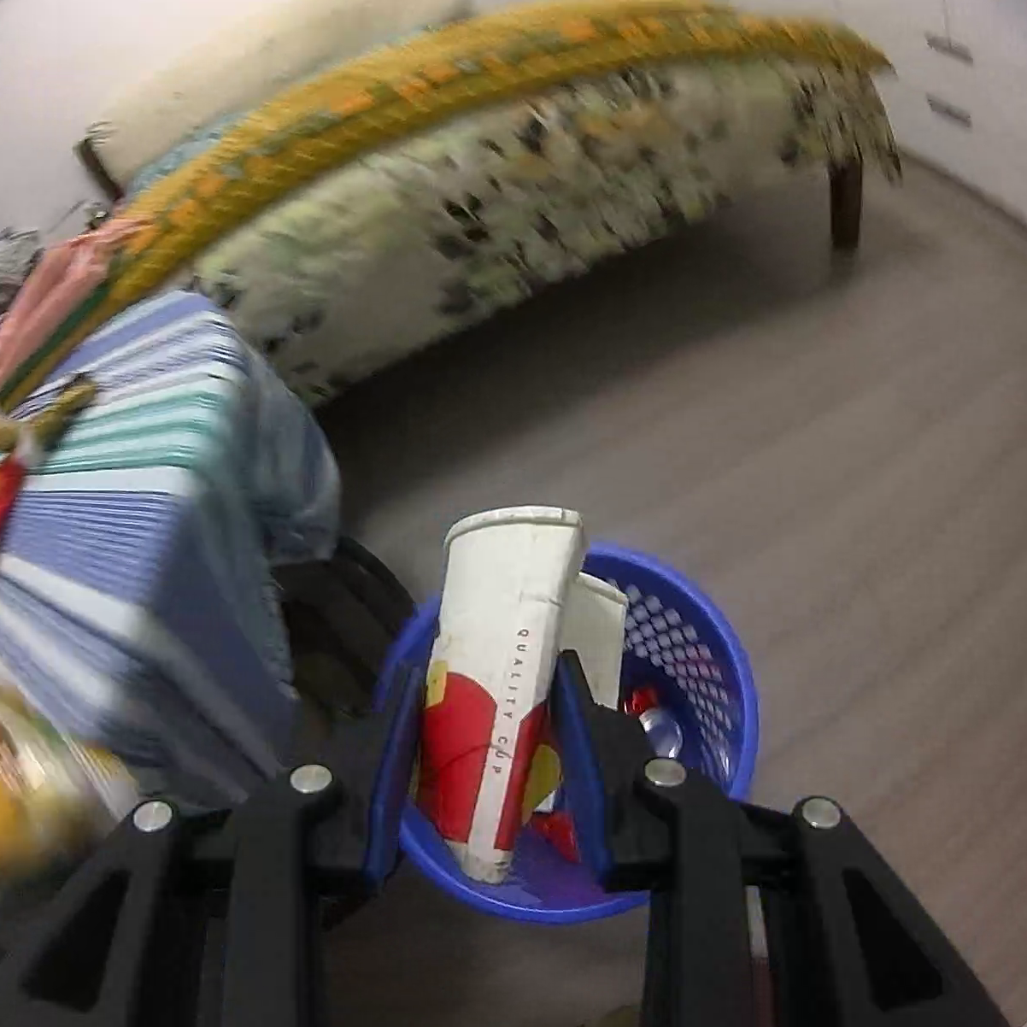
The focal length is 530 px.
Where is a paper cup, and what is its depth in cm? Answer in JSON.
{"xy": [512, 560], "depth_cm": 12.0}
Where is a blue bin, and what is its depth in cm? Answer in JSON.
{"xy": [683, 649], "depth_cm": 38.3}
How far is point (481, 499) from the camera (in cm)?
73.4
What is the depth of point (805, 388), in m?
0.651
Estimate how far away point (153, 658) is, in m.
0.184
